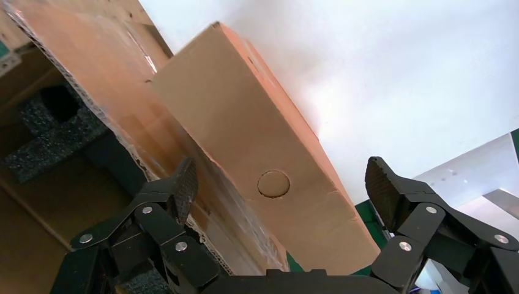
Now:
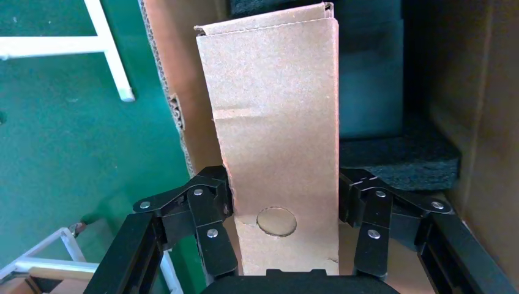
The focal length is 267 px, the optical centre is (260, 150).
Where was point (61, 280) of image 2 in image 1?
out of view
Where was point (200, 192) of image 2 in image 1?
on the gripper
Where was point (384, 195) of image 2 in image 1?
on the gripper
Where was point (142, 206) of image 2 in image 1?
on the gripper
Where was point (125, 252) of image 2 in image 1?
on the gripper
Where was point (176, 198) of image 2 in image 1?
on the gripper
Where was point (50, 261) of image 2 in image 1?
out of view
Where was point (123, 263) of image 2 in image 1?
on the gripper
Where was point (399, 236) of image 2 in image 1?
on the gripper
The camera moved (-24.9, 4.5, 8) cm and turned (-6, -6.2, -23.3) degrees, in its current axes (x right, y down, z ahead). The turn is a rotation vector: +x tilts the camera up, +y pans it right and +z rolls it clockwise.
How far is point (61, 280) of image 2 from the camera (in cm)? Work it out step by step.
In image 1: out of view, so can't triangulate
Depth ≈ 131.5 cm
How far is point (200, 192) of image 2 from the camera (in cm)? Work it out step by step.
In image 1: it moves with the camera, so can't triangulate
Depth ≈ 12.2 cm
